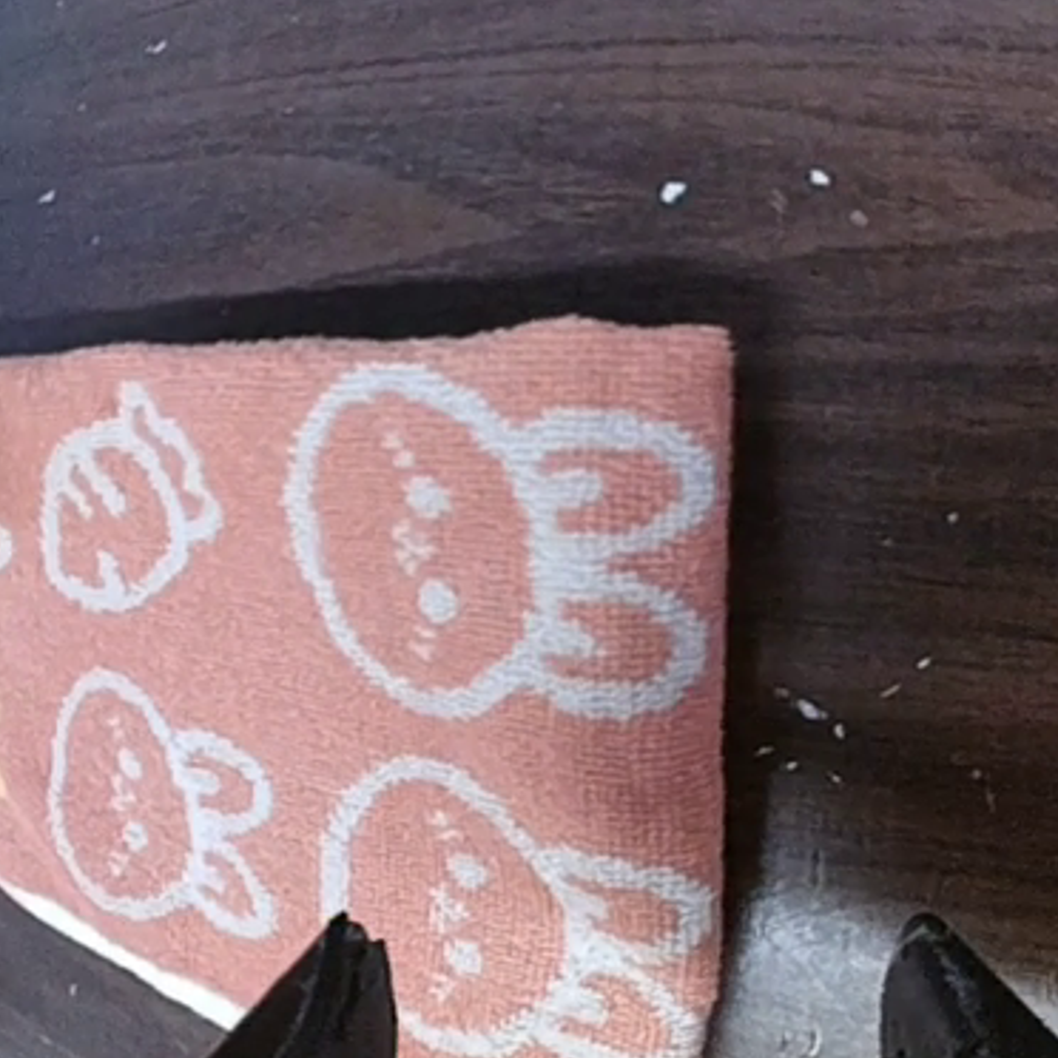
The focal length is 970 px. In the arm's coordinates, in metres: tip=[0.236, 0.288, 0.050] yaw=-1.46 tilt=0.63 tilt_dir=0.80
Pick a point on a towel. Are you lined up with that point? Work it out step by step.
Towel: at (246, 644)
Spot straight below the gripper: (735, 869)
Error right in the image: about -0.080 m
Error up in the image: about 0.028 m
Image right, in the arm's axes = (cos(yaw), sin(yaw)) = (cos(-1.46), sin(-1.46)) = (0.111, -0.994)
Image up, in the arm's axes = (-sin(yaw), cos(yaw)) = (0.994, 0.111)
Move = error right * image right + error up * image up = -0.080 * (0.111, -0.994) + 0.028 * (0.994, 0.111) = (0.019, 0.083) m
Goal = tip + move = (0.236, 0.288) + (0.019, 0.083) = (0.255, 0.371) m
Length of the move = sqrt(0.019^2 + 0.083^2) = 0.085 m
Lined up (within 0.02 m)? 0.085 >= 0.02, so no
